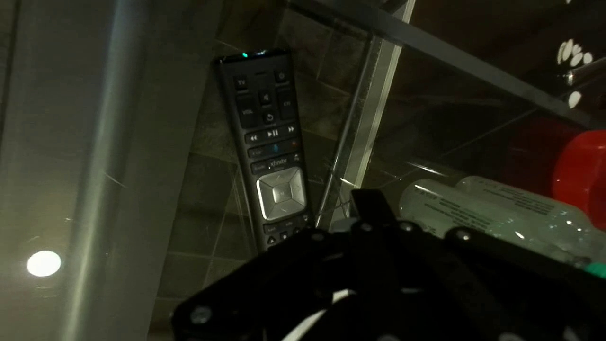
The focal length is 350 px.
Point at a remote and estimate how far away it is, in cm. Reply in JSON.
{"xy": [272, 127], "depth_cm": 22.6}
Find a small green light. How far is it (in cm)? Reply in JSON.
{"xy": [244, 54], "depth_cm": 21.2}
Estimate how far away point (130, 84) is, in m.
0.217
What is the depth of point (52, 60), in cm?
19.8
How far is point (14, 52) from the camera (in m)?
0.190
